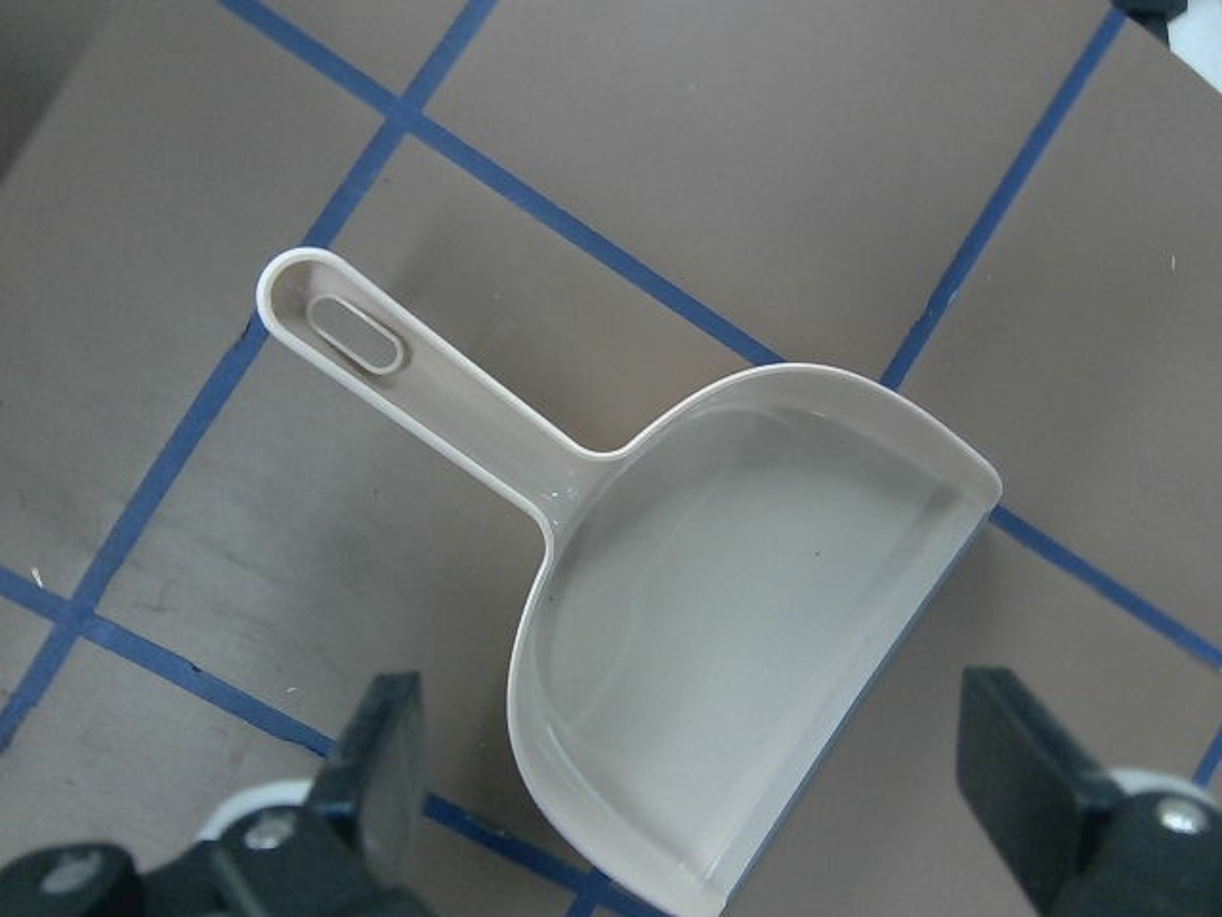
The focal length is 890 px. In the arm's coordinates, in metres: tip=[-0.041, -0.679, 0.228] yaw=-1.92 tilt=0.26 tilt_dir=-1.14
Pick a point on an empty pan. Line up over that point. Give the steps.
Empty pan: pixel (743, 612)
Where the gripper would land: (567, 537)
Error right in the image ≈ 0.078 m
Error up in the image ≈ -0.036 m
Image right, in the arm's axes = (cos(yaw), sin(yaw)) = (cos(-1.92), sin(-1.92)) = (-0.342, -0.940)
Image up, in the arm's axes = (-sin(yaw), cos(yaw)) = (0.940, -0.342)
Move = error right × image right + error up × image up = 0.078 × (-0.342, -0.940) + (-0.036) × (0.940, -0.342) = (-0.061, -0.061) m
New position = tip + move = (-0.041, -0.679) + (-0.061, -0.061) = (-0.102, -0.740) m
Distance to move = √((-0.061)² + (-0.061)²) = 0.086 m
Lined up before moving (within 0.02 m)? 0.086 ≥ 0.02, so no
